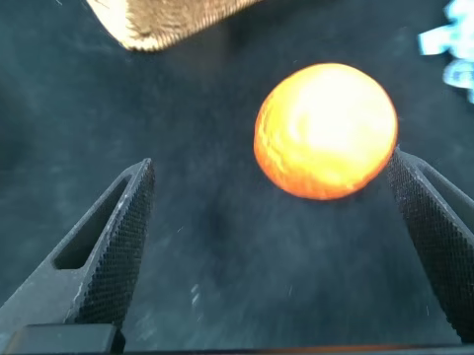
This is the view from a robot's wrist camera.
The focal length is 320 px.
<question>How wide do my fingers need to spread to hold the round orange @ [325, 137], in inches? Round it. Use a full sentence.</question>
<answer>The breadth of the round orange @ [325, 137] is about 3 in.</answer>
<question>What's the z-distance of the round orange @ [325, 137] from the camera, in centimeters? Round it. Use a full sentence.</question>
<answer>From the lens, the round orange @ [325, 137] is about 15 cm away.</answer>
